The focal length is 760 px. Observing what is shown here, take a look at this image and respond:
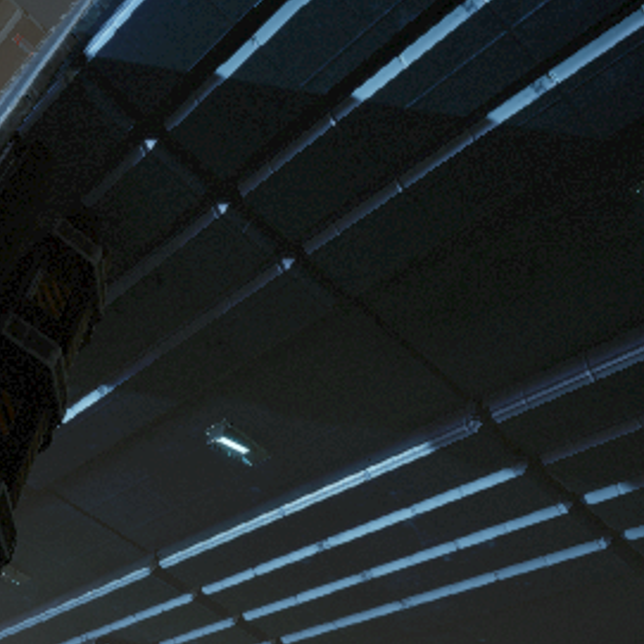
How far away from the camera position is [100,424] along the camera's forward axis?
9687 millimetres

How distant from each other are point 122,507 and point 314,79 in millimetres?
7540

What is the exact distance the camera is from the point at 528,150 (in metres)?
6.87

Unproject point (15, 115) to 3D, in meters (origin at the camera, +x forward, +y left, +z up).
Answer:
(5.43, 2.35, 1.59)

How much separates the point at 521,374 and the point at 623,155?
2.79m

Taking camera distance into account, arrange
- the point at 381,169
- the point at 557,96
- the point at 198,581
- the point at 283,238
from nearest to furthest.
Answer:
the point at 557,96 → the point at 381,169 → the point at 283,238 → the point at 198,581

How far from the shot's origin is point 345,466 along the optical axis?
411 inches

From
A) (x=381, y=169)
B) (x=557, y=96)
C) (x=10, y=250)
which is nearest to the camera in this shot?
(x=10, y=250)

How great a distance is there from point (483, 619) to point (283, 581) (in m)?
3.20

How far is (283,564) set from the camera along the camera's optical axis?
1170cm

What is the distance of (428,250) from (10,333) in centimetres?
409

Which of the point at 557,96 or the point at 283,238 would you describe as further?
the point at 283,238

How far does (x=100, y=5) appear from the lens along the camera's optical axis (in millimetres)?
6405

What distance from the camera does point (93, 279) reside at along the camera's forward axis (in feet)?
22.7

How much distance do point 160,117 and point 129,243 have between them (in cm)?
142

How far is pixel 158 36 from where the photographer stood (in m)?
6.17

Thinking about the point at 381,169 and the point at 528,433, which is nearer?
the point at 381,169

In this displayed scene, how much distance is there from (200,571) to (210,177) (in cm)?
716

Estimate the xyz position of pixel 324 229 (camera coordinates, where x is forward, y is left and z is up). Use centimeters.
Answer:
(759, 3, 93)

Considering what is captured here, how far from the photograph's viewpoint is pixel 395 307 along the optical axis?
842 cm

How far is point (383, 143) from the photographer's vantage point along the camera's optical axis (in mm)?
6836

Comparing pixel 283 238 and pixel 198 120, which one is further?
pixel 283 238

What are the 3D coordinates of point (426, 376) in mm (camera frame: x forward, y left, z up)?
(9110, -1112, -606)
